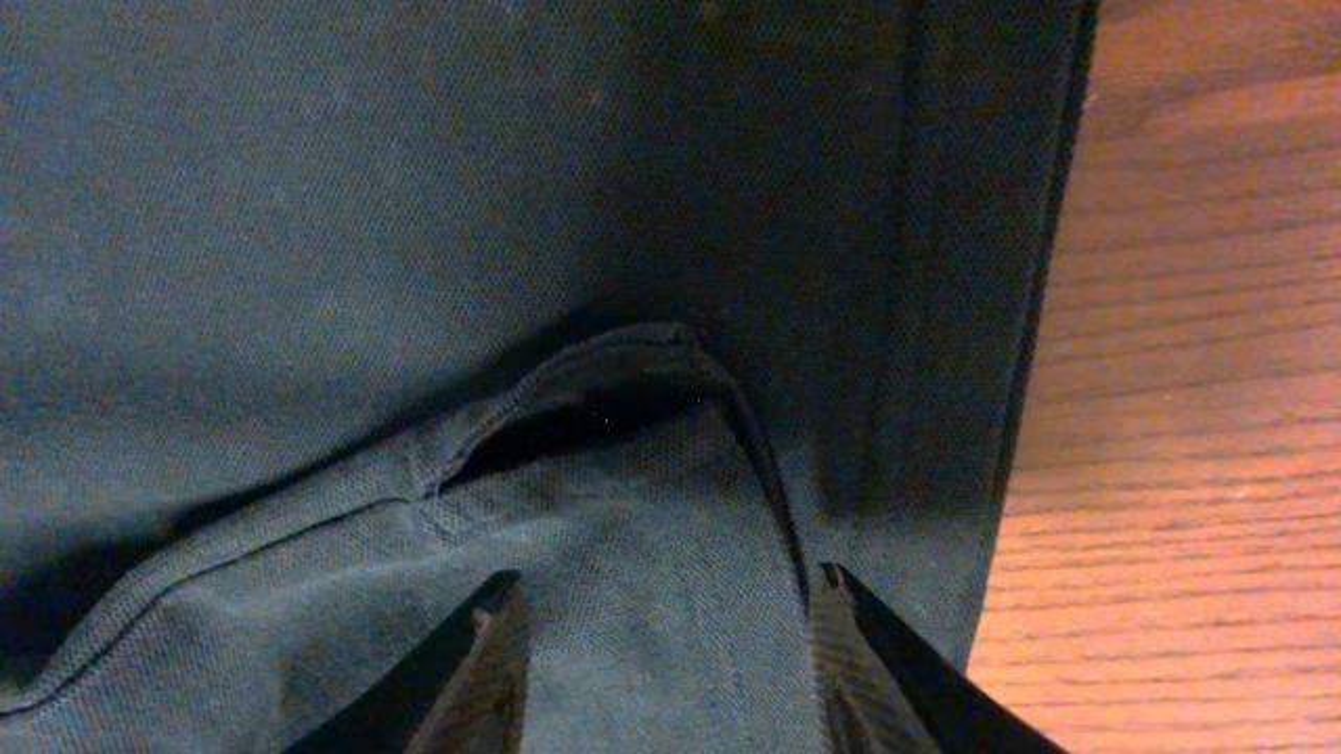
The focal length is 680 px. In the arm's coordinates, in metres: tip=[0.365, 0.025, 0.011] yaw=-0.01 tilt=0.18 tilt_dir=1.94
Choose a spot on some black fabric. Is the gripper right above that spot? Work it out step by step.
Black fabric: pixel (346, 200)
Going straight down, the gripper lands at: (672, 547)
Offset right in the image ≈ -0.051 m
Offset up in the image ≈ 0.056 m
Image right, in the arm's axes = (cos(yaw), sin(yaw)) = (cos(-0.01), sin(-0.01)) = (1.000, -0.010)
Image up, in the arm's axes = (-sin(yaw), cos(yaw)) = (0.010, 1.000)
Move = offset right · image right + offset up · image up = -0.051 · (1.000, -0.010) + 0.056 · (0.010, 1.000) = (-0.050, 0.057) m
Target = tip + move = (0.365, 0.025) + (-0.050, 0.057) = (0.315, 0.082) m
Length of the move = √((-0.050)² + 0.057²) = 0.076 m
Lined up (within 0.02 m)? 0.076 ≥ 0.02, so no
